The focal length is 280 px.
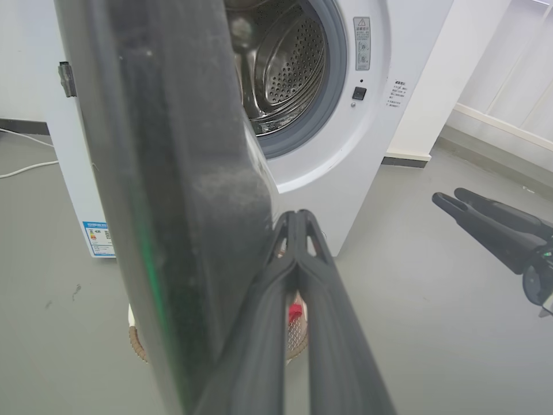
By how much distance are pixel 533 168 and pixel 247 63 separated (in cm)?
169.3

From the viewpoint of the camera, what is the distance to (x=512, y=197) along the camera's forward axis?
125.9 cm

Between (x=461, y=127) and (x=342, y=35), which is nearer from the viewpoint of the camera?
(x=342, y=35)

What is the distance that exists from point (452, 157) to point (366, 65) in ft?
4.462

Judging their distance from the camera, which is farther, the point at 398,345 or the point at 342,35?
the point at 398,345

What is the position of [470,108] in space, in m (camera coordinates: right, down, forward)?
(1.206, -0.623, 1.604)

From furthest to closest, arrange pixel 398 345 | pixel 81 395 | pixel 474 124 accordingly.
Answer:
pixel 474 124 > pixel 398 345 > pixel 81 395

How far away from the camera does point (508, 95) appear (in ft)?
4.690

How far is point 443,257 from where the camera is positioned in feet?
2.903

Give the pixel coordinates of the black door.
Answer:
[174, 173]

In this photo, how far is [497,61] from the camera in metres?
1.400

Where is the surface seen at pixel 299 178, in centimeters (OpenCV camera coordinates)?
(4.9, -6.1, 59.8)

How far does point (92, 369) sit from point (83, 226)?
0.271 m

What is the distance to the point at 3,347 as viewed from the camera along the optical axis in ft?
1.790

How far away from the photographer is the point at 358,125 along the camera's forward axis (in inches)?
20.92

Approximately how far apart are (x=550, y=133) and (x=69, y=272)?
7.033ft

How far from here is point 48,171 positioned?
3.051ft

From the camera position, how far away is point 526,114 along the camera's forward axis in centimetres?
139.6
